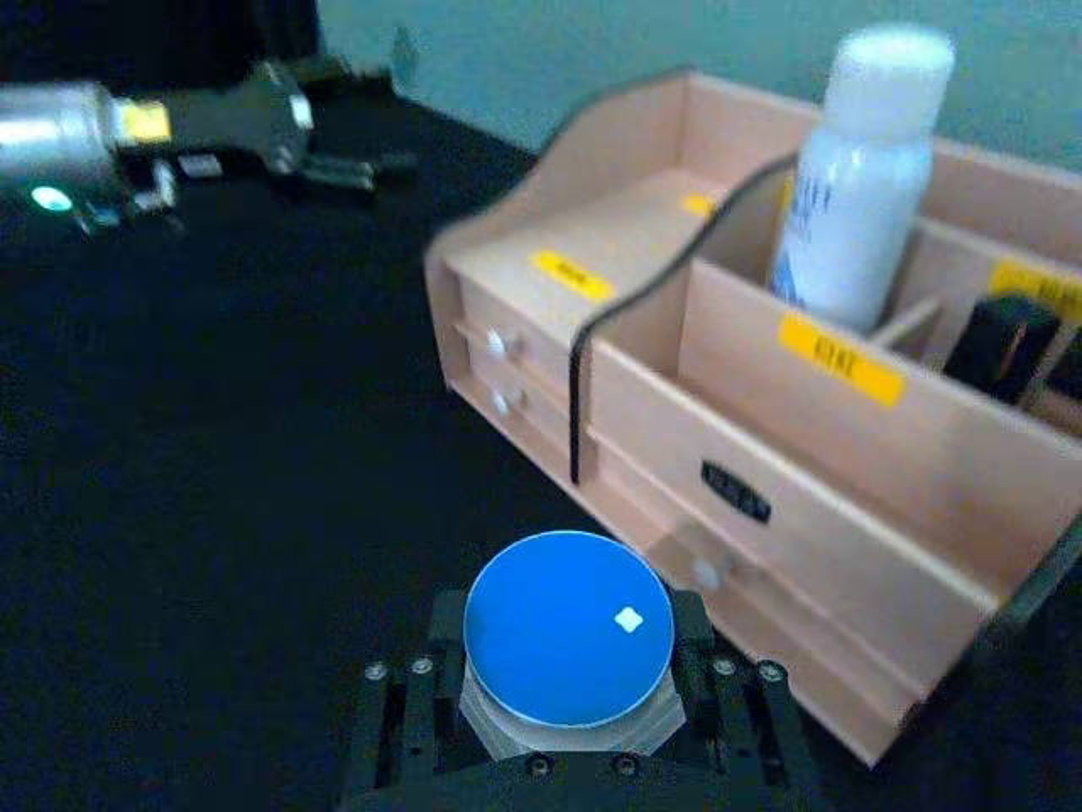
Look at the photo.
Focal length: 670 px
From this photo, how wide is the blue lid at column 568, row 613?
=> About 4.7 centimetres across.
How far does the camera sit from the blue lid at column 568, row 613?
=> 15.1 centimetres, roughly.
